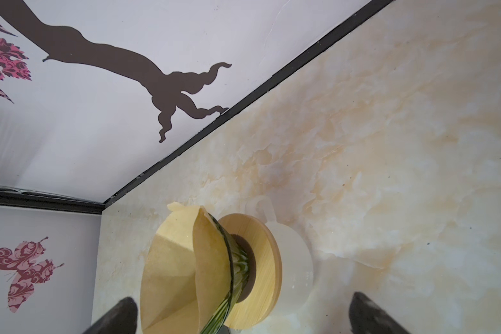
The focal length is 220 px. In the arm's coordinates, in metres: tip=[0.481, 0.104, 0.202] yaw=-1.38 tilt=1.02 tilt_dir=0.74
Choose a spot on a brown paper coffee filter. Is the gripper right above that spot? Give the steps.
Brown paper coffee filter: at (185, 277)
Where the gripper would land: (355, 281)
Gap right in the picture ≈ -0.108 m
Gap up in the picture ≈ 0.008 m
Picture right, in the arm's axes = (cos(yaw), sin(yaw)) = (cos(-1.38), sin(-1.38)) = (0.190, -0.982)
Picture up, in the arm's axes = (-sin(yaw), cos(yaw)) = (0.982, 0.190)
Move = gap right × picture right + gap up × picture up = -0.108 × (0.190, -0.982) + 0.008 × (0.982, 0.190) = (-0.013, 0.108) m
Goal = tip + move = (0.481, 0.104) + (-0.013, 0.108) = (0.468, 0.212) m
Distance to move = √((-0.013)² + 0.108²) = 0.109 m
Lined up (within 0.02 m)? 0.109 ≥ 0.02, so no
